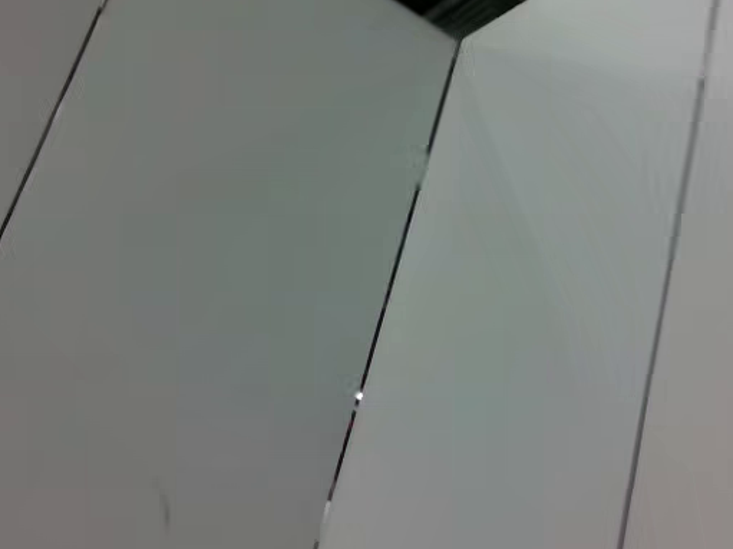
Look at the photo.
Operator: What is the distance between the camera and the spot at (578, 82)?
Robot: 769mm
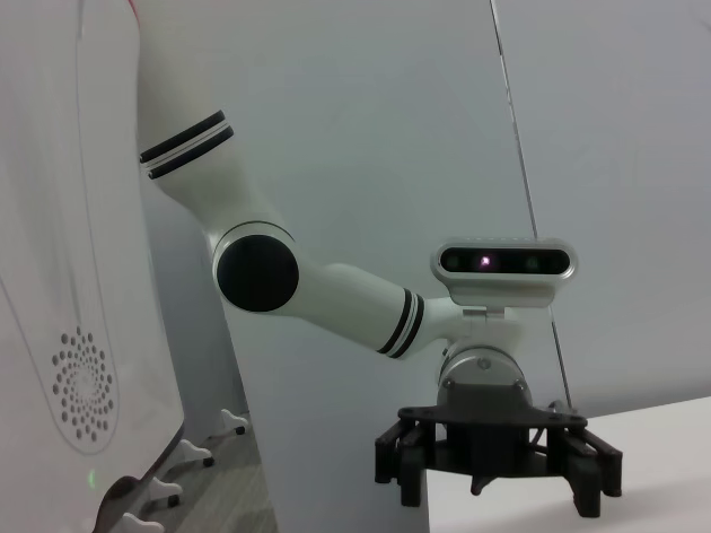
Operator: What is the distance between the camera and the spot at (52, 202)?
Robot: 251mm
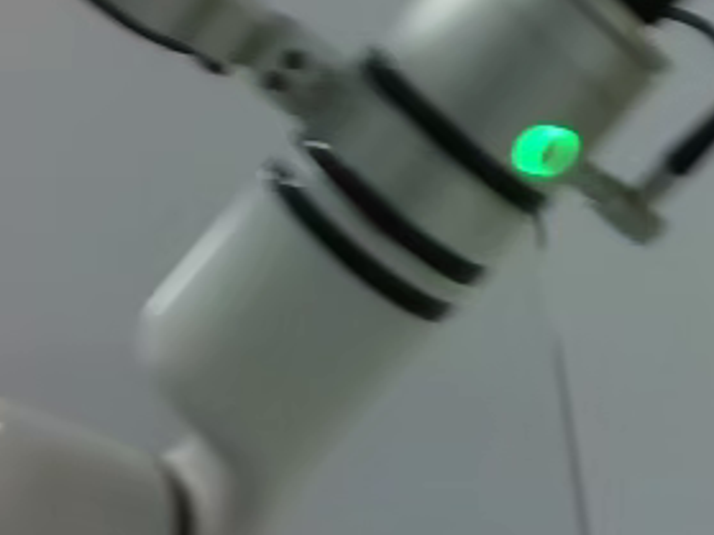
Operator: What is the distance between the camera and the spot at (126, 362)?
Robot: 816mm
